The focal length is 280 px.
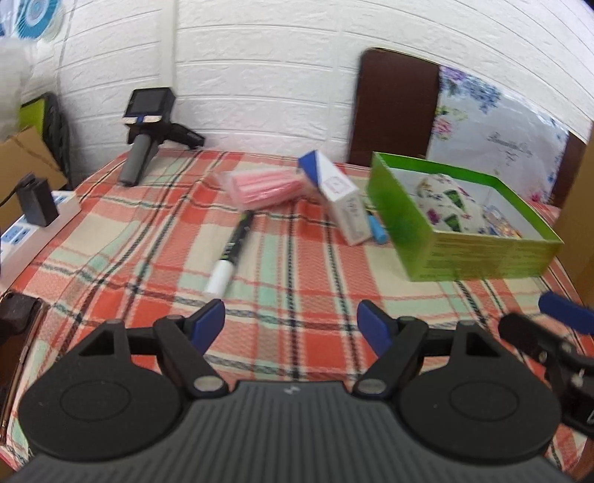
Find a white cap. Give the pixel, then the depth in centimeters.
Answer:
(219, 278), 24.9 centimeters

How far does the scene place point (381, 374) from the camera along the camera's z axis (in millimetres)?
64

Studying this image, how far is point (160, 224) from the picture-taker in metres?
0.305

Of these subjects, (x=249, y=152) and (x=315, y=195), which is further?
(x=249, y=152)

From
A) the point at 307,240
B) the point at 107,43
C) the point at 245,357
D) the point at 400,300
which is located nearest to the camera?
the point at 245,357

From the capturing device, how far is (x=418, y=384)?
0.187 ft

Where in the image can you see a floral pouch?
(449, 203)

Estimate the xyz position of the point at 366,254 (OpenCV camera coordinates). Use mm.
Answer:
(90, 16, 313)

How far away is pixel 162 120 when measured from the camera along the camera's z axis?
1.298 ft

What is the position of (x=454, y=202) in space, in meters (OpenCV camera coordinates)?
(0.218, -0.050, 0.317)

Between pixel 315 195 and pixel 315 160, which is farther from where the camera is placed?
pixel 315 195

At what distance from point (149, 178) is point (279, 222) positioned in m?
0.248

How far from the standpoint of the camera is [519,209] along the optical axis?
0.360 meters

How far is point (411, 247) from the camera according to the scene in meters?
0.282

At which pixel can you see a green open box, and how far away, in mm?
[479, 256], 260 mm

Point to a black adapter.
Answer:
(35, 208)

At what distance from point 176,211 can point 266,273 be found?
0.149 metres

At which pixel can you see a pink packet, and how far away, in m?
(267,186), 0.355 m

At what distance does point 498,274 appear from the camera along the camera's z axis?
0.283 m

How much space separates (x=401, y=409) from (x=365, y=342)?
0.180 m

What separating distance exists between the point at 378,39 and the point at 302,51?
0.151 meters

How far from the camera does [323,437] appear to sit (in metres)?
0.045
